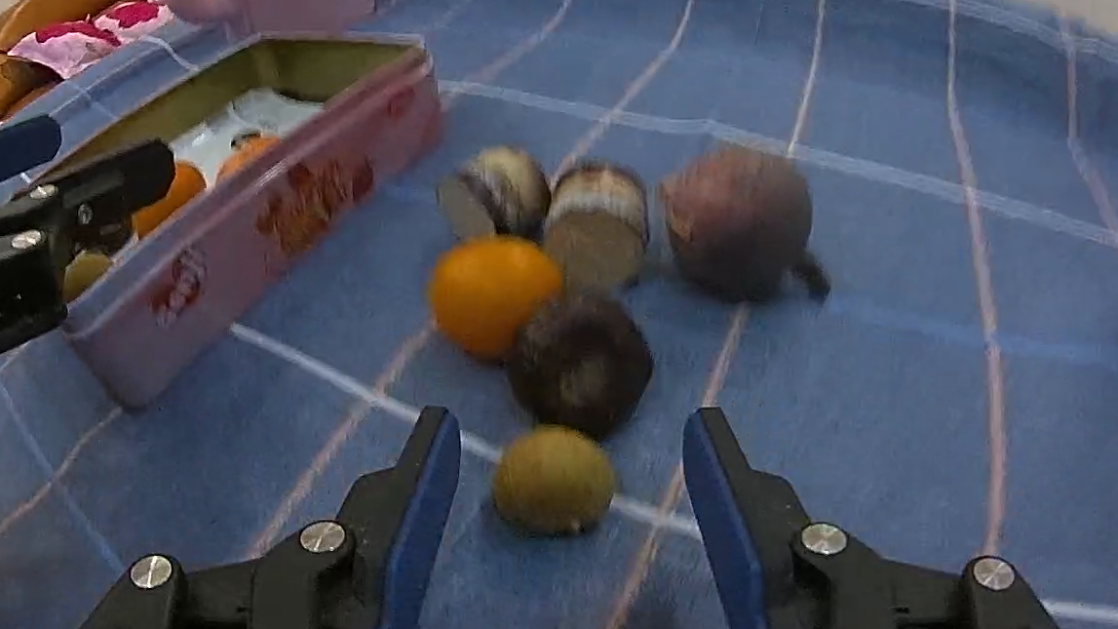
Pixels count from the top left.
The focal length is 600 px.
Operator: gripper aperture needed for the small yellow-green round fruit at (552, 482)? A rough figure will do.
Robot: 3 centimetres
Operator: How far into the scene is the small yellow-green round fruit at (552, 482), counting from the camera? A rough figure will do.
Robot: 12 centimetres
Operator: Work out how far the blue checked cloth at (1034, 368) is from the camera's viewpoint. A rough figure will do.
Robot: 15 centimetres
